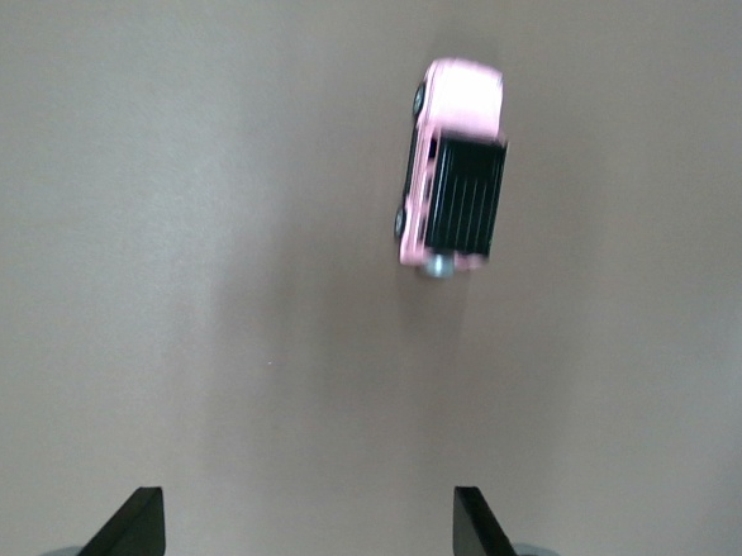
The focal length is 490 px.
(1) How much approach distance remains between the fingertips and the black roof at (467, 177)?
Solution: about 12.7 cm
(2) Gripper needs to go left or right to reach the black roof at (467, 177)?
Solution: right
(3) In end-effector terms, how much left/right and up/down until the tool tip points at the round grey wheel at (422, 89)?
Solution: 6.2 cm to the right, then 18.9 cm up
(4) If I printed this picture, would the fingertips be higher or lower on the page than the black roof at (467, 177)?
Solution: lower
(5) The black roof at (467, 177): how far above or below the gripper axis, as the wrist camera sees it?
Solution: 12.7 cm up
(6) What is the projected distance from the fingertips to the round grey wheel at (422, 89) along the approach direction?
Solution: about 16.3 cm
